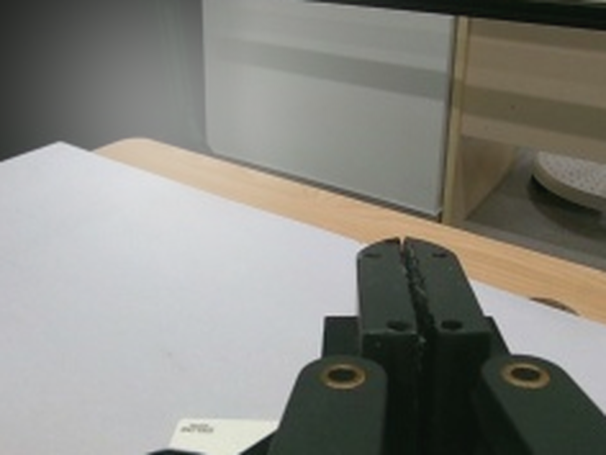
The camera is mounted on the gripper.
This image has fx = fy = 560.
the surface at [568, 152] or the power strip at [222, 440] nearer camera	The power strip at [222, 440]
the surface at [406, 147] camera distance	158.4 centimetres
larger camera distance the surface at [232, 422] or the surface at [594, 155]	The surface at [594, 155]
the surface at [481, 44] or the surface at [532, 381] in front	The surface at [532, 381]
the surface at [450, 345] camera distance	7.5 centimetres
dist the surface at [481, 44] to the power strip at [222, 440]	133.8 centimetres
